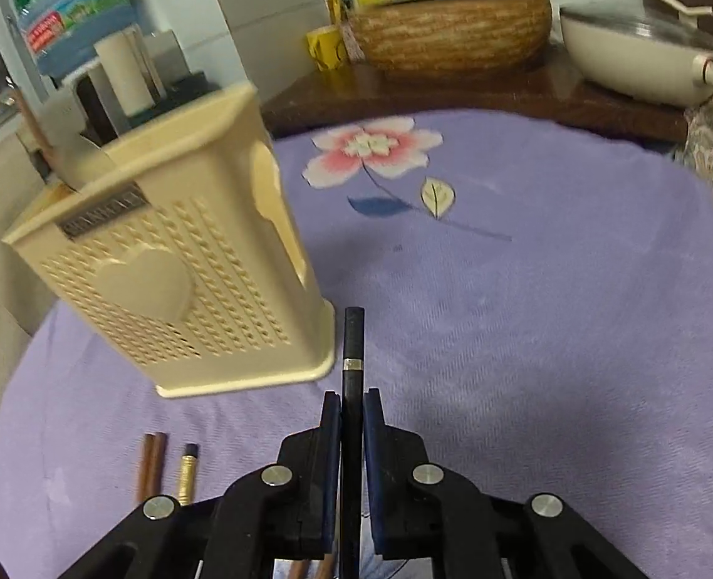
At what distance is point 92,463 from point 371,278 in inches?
9.92

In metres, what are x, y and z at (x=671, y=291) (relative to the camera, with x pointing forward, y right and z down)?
(0.186, 0.202, -0.001)

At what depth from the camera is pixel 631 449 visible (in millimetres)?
139

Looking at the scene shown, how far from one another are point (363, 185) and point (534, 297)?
0.20m

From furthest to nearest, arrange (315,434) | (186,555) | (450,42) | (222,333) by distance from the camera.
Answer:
(450,42)
(222,333)
(315,434)
(186,555)

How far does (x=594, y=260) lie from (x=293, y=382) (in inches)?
8.46

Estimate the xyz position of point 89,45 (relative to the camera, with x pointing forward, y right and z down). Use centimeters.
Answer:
(54.1, -55.9, -52.3)

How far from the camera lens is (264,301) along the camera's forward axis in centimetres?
17.9

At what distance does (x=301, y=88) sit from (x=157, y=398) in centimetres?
73.5

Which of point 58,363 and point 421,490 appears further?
point 58,363

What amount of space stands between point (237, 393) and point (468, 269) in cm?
17.4

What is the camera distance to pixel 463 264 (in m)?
0.26

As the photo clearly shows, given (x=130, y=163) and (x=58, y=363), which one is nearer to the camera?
(x=130, y=163)

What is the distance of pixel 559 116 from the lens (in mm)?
459

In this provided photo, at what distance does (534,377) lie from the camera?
0.19 metres

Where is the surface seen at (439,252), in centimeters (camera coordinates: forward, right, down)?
(27.5, 6.0, -2.7)

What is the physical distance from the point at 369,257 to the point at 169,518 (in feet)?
0.80

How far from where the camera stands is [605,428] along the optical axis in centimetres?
15.2

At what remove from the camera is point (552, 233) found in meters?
0.26

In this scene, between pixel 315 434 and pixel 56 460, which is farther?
pixel 56 460

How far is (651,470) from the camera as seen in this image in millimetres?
127

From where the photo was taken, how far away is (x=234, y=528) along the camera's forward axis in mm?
59

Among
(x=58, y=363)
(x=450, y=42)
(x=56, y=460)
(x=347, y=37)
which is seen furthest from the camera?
(x=347, y=37)
